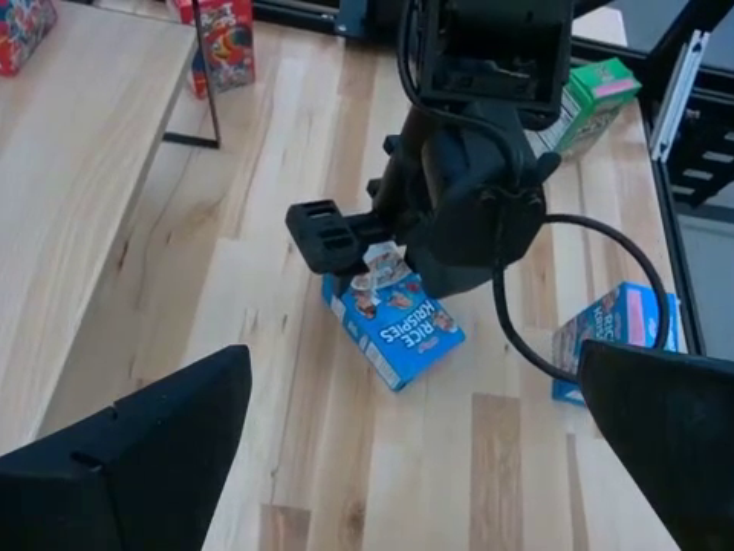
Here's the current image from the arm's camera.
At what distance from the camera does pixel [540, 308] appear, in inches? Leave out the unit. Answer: 20.4
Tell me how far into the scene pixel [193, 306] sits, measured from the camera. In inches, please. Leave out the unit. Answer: 18.0
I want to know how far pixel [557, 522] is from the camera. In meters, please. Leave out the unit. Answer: 0.420
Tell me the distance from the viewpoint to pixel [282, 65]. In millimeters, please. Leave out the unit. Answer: 615
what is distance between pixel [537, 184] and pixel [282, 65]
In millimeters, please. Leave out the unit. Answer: 461
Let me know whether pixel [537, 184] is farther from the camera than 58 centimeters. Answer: no
